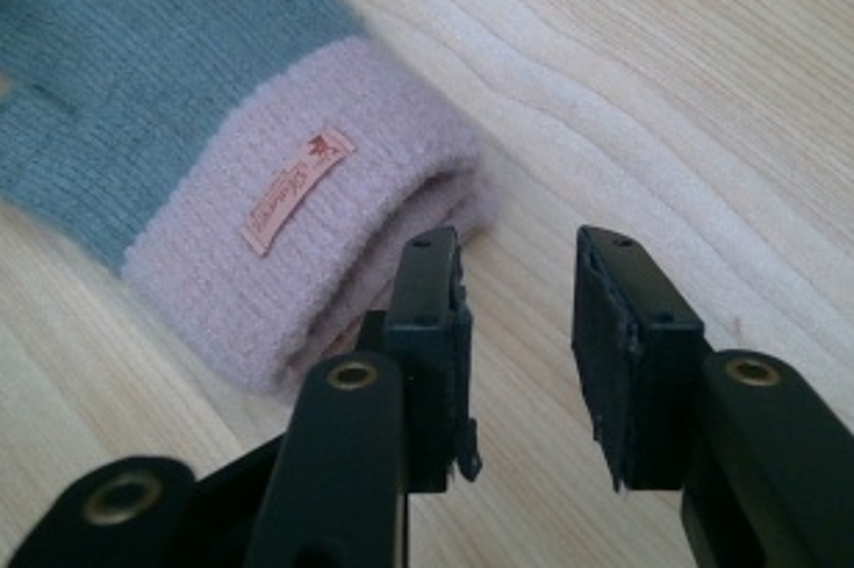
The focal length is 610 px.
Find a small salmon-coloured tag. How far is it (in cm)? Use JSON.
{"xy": [328, 148], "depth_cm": 13.4}
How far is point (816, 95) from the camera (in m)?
0.176
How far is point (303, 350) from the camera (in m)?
0.134
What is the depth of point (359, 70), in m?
0.145
